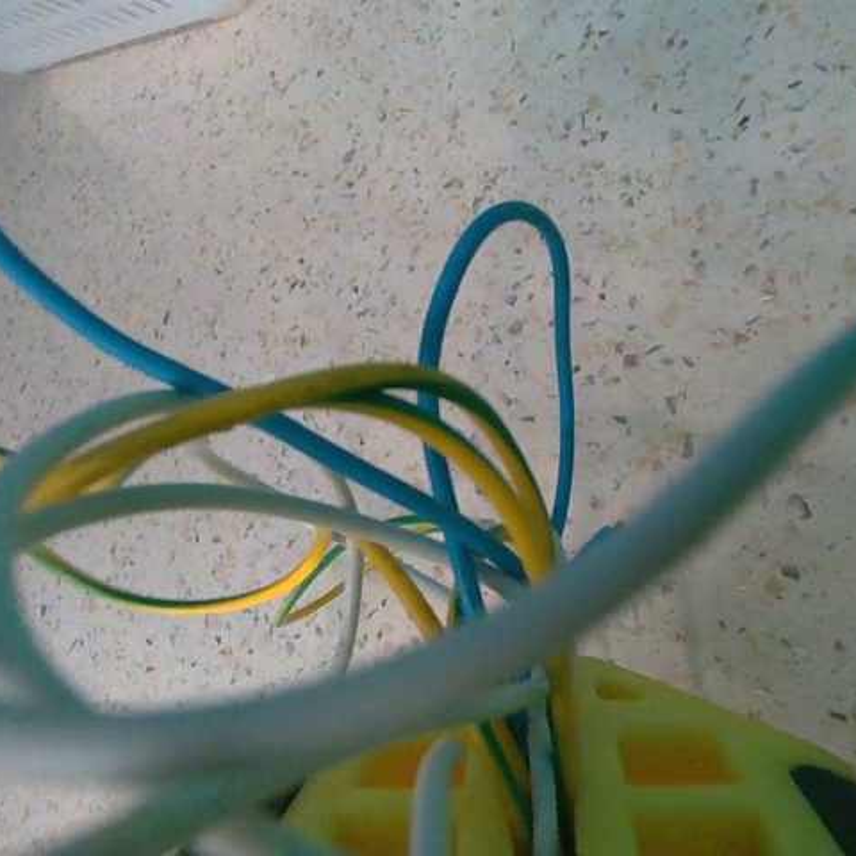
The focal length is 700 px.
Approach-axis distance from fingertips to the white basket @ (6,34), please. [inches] Roughly 10.0 in ahead of the tips.
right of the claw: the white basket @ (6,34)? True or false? False.
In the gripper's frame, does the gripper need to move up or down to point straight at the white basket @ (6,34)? Shift up.
